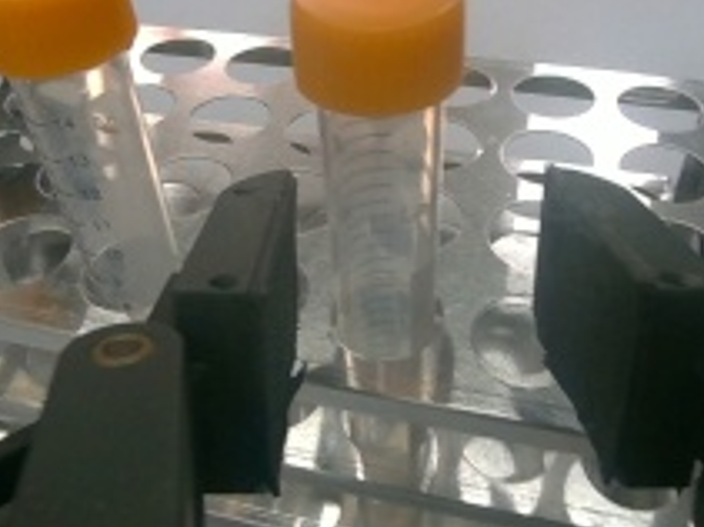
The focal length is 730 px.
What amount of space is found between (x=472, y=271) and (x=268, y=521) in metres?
0.08

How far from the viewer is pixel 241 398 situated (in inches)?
3.09

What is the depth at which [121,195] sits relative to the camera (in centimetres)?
11.5

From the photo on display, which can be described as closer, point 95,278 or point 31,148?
point 95,278

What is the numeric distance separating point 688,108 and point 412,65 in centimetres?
11.0

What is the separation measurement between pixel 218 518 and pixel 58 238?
0.07 meters

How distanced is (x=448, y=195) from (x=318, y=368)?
0.149ft

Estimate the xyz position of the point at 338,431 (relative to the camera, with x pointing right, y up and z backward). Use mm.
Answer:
(-3, -33, -142)

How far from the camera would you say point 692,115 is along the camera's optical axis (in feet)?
0.55

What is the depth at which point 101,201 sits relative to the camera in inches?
4.51

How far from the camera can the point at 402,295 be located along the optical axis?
0.11 m

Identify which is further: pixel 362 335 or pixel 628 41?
pixel 628 41

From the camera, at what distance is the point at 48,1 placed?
88 mm

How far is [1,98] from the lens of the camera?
6.80 inches

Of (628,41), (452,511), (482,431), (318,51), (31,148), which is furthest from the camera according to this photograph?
(628,41)

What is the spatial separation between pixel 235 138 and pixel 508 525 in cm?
9.6

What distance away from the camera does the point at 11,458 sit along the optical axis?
6.8cm

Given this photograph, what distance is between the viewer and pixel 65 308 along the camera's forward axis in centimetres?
12.9

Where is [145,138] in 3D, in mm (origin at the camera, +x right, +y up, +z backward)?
(-32, 20, -113)

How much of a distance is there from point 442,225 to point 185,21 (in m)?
0.26

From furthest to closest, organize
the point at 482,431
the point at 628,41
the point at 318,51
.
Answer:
the point at 628,41, the point at 482,431, the point at 318,51

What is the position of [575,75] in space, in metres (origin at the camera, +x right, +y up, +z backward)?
(0.053, 0.045, -0.170)
